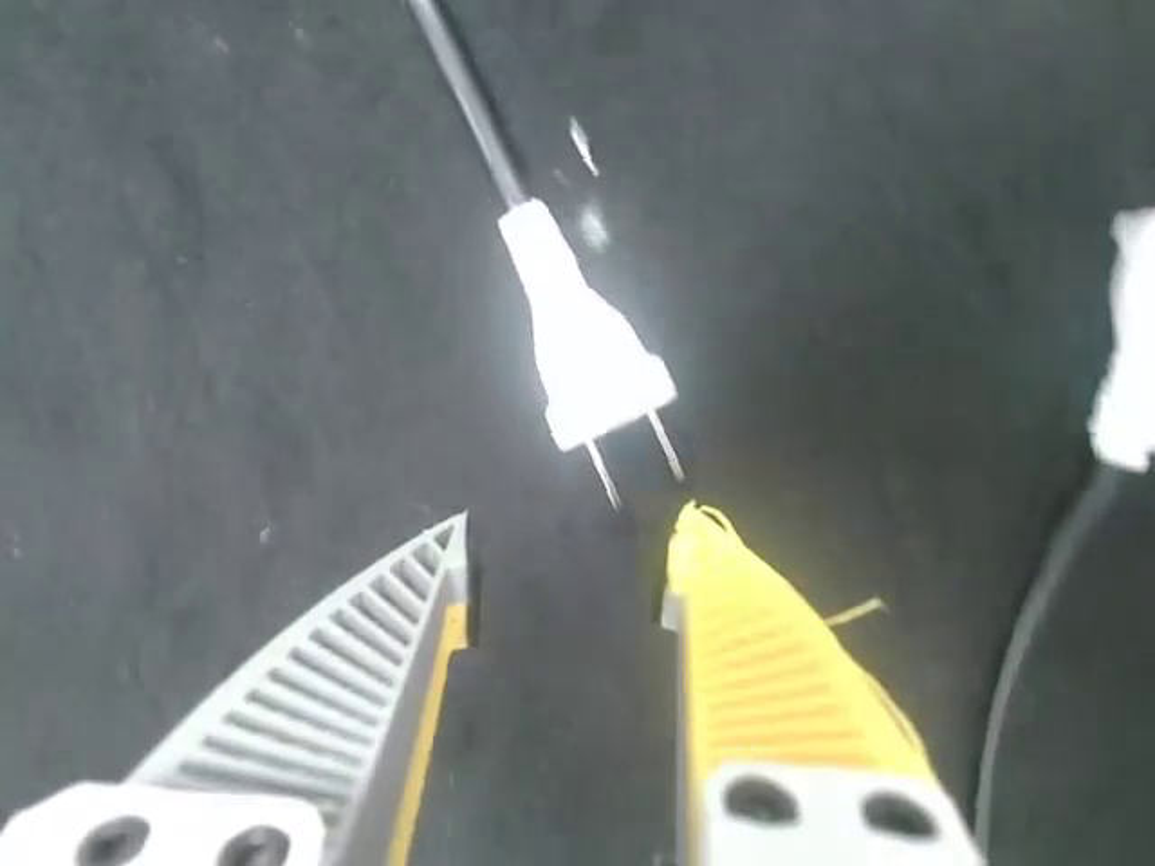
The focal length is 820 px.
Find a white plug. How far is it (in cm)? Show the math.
Position in the image: (1121, 424)
Edge pixels: (1121, 213), (1121, 468)
Apparent span = 468 - 213 = 255 px
Physical span ≈ 4.4 cm
Depth = focal length × physical span / apparent span = 820 × 4.4 / 255 = 14.1 cm
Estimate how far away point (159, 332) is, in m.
0.14
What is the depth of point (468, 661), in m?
0.16
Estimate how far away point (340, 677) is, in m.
0.09
